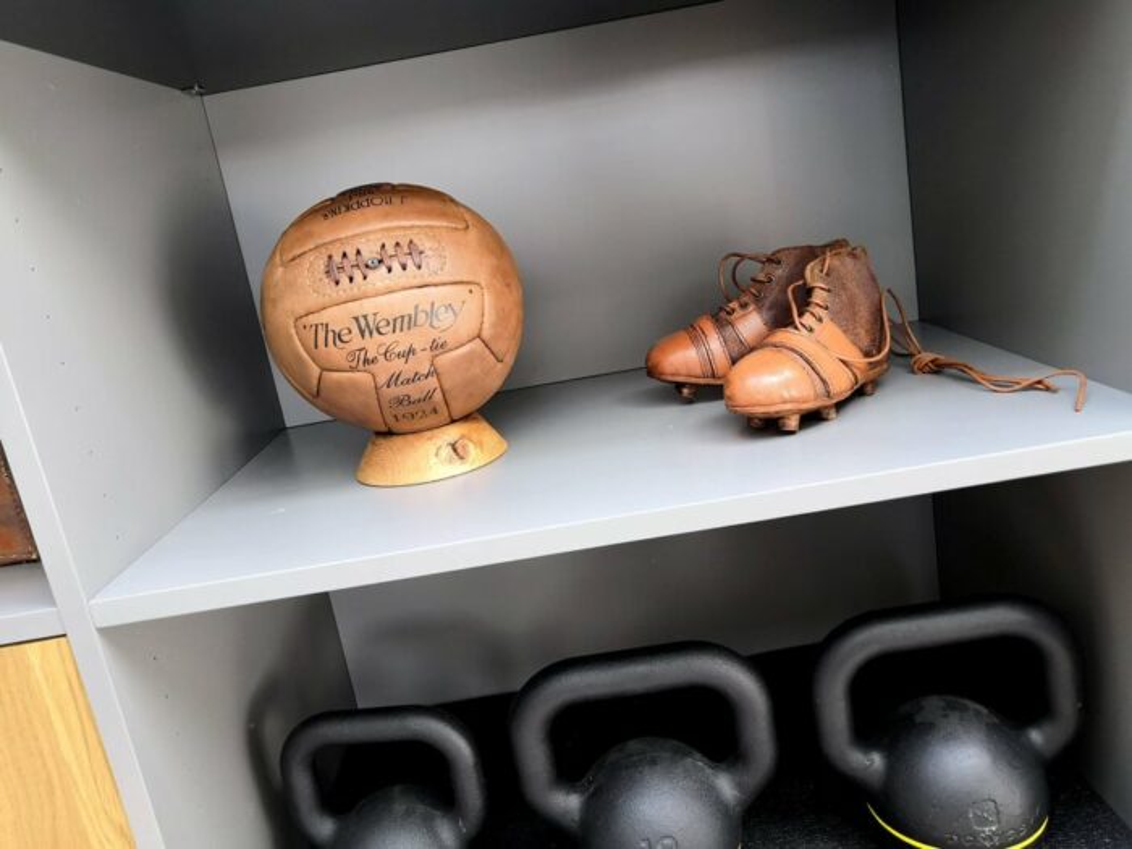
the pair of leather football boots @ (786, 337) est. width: 193 millimetres
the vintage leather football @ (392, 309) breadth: 198 millimetres
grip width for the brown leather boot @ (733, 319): 78 millimetres
